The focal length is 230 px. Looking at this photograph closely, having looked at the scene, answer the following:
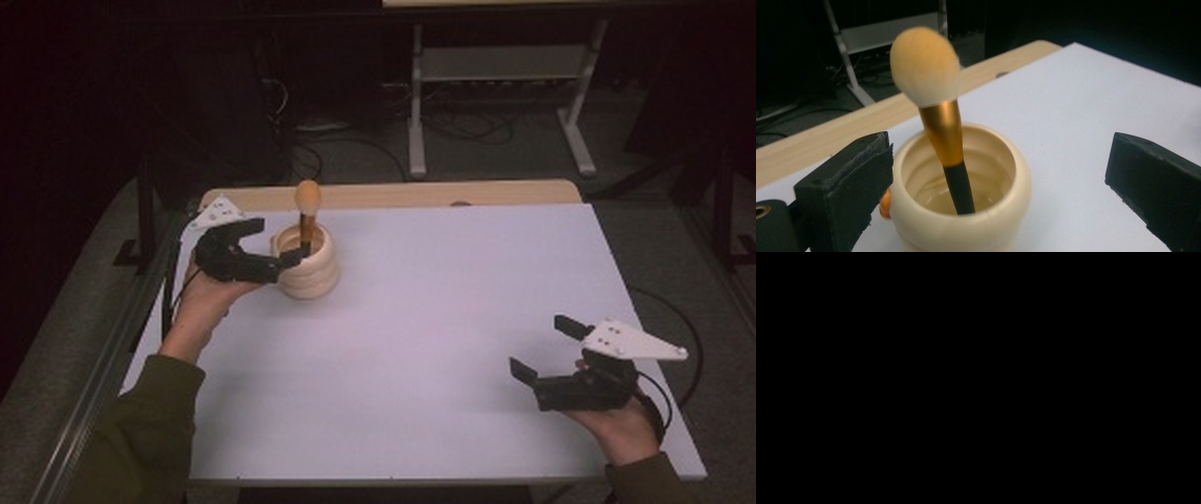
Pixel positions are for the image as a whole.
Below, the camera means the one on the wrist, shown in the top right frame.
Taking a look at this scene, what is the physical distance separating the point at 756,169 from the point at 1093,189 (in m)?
0.42

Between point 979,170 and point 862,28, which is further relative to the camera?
point 862,28

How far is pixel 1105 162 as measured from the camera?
30.1cm

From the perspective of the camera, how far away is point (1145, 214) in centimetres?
7.5

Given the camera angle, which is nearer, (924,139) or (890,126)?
(924,139)

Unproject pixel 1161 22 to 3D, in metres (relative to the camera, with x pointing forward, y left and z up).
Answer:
(0.574, -0.464, 0.263)

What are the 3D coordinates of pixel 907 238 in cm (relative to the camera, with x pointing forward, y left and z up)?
(14.0, 4.4, -6.9)

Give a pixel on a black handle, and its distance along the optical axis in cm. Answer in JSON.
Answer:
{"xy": [960, 186], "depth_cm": 14.9}

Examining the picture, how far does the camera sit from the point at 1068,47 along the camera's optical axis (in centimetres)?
57.0

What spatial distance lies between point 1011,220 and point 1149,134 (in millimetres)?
318

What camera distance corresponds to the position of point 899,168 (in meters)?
0.16

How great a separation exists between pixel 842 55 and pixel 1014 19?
107.9 centimetres

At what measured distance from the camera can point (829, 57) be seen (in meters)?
1.47

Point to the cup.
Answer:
(987,205)

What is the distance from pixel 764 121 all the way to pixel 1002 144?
5.695ft

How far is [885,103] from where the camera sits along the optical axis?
411 millimetres

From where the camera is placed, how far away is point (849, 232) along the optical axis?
0.06 metres

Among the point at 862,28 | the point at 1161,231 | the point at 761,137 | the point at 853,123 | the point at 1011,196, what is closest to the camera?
the point at 1161,231

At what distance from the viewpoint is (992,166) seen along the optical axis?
8.23 inches
